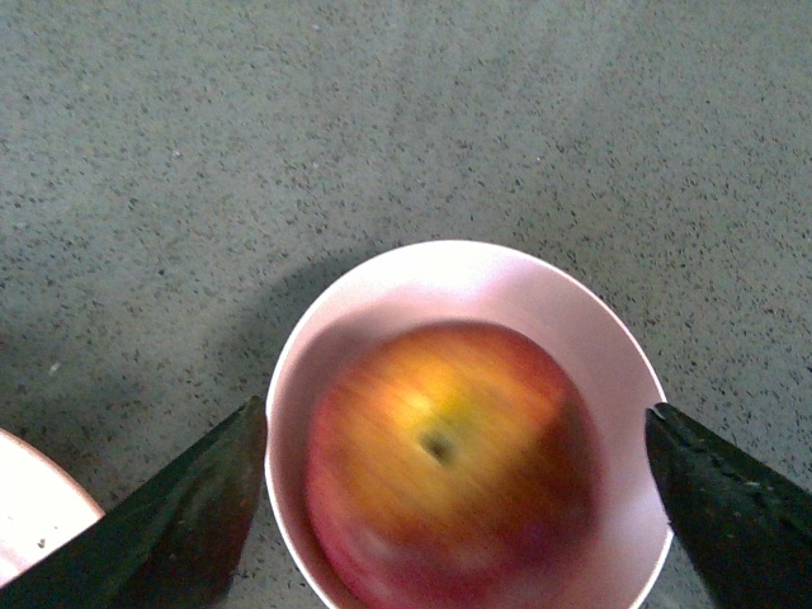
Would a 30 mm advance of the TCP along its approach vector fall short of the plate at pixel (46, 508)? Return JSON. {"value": false}
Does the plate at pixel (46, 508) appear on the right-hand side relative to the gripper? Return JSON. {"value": false}
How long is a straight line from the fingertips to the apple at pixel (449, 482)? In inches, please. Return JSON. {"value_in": 0.6}
